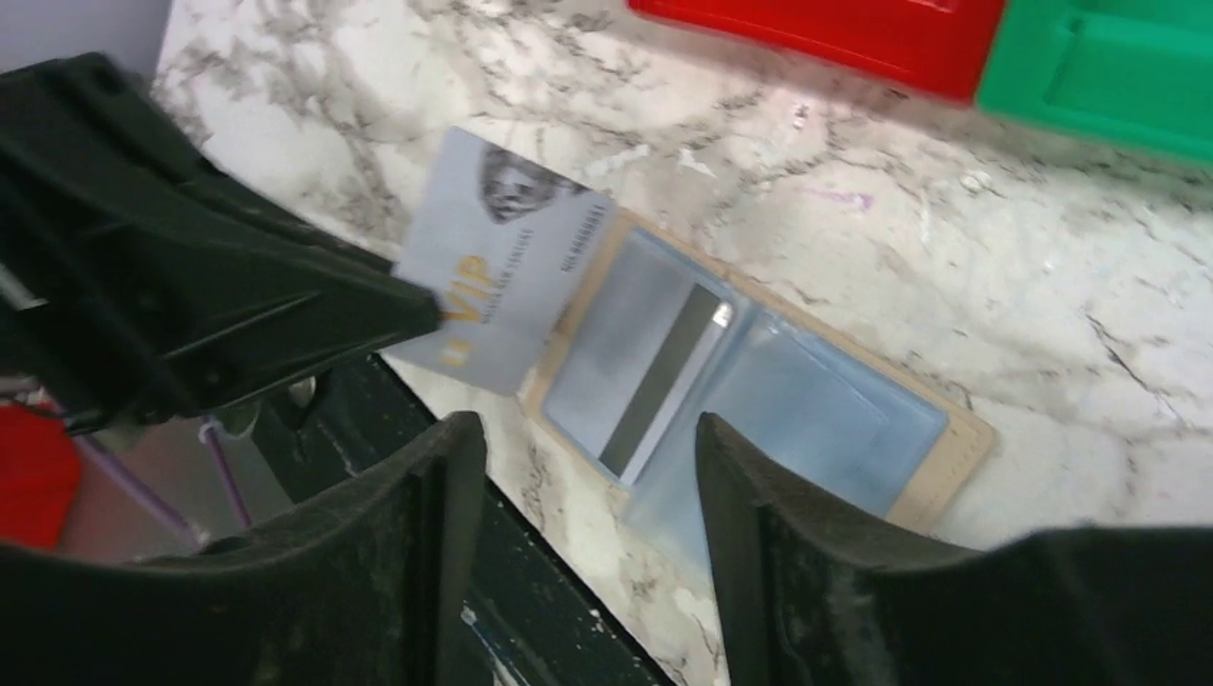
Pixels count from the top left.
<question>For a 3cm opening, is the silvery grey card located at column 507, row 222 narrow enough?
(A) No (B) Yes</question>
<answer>A</answer>
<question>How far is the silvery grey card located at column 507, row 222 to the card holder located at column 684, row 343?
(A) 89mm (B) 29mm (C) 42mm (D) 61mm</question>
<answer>A</answer>
